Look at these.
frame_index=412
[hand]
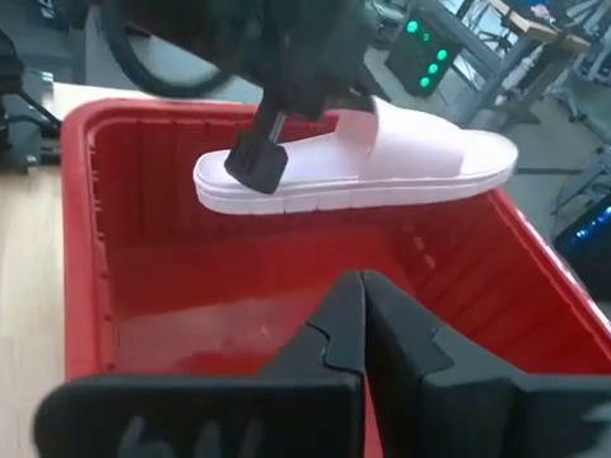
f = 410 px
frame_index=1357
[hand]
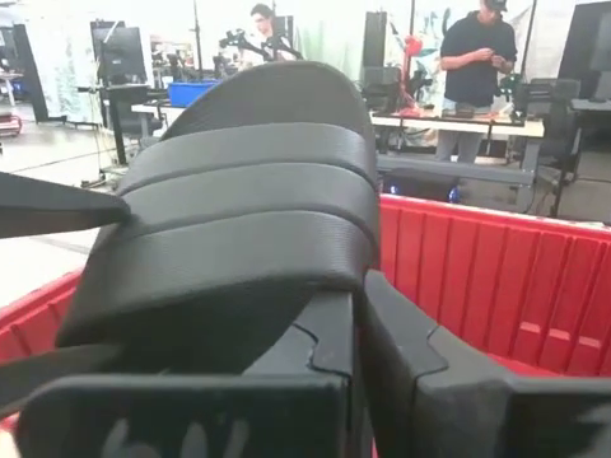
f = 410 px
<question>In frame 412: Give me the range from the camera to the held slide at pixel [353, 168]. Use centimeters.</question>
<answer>30.9 centimetres</answer>
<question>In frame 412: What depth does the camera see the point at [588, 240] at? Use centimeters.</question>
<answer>243.7 centimetres</answer>
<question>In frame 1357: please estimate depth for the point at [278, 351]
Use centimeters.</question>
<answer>6.6 centimetres</answer>
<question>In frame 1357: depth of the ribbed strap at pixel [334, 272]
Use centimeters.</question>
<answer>10.4 centimetres</answer>
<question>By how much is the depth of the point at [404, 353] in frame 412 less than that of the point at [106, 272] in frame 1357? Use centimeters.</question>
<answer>5.9 centimetres</answer>
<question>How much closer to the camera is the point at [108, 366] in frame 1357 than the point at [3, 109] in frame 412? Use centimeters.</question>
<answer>39.4 centimetres</answer>
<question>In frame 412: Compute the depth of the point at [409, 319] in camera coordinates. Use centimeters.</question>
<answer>7.8 centimetres</answer>
